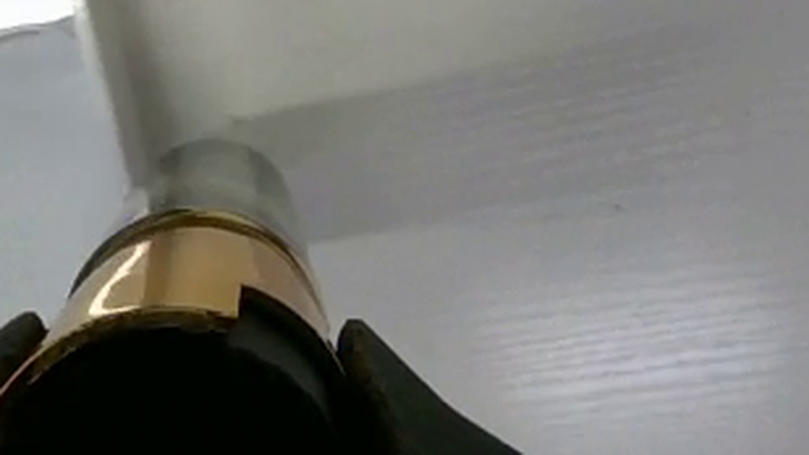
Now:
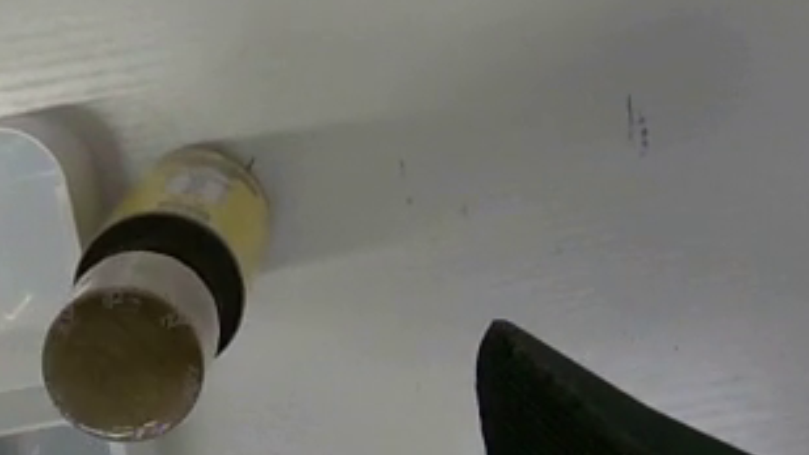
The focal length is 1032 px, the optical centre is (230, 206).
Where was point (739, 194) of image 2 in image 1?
out of view
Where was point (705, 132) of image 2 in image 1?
out of view
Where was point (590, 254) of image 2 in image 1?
out of view
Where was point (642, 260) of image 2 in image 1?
out of view
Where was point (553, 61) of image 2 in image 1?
out of view
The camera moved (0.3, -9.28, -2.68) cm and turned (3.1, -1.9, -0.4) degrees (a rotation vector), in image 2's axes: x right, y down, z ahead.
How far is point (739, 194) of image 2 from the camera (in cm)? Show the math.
In image 1: out of view, so can't triangulate
Estimated depth ≈ 31.0 cm
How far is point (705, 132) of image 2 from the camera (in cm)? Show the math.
In image 1: out of view, so can't triangulate
Estimated depth ≈ 30.8 cm
